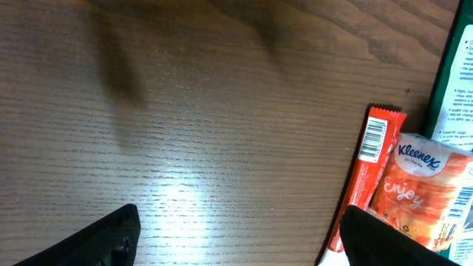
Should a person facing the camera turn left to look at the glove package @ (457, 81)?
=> Yes
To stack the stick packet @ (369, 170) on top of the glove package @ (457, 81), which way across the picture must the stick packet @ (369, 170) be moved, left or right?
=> Right
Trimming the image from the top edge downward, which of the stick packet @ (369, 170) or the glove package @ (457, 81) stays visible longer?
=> The stick packet
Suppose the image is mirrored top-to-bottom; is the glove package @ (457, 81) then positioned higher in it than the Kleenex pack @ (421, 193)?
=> No
